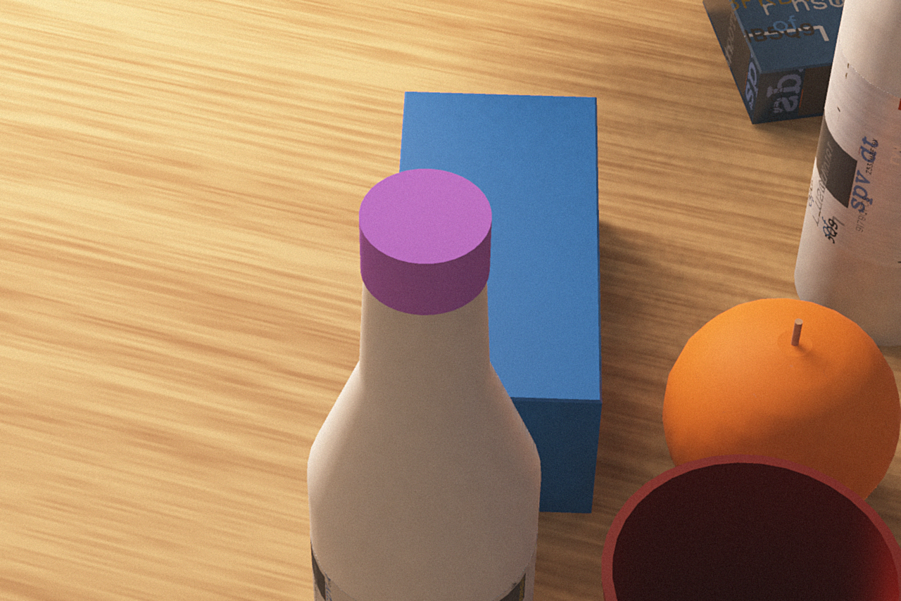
is the point at (803, 1) further away than 50 centimetres from cam

Yes.

how much further is the point at (813, 31) than the point at (607, 564) from the cam

The point at (813, 31) sits deeper in the scene than the point at (607, 564), by 25.2 centimetres.

The bottle at (424, 418) is less than 100 centimetres from camera, true?

Yes.

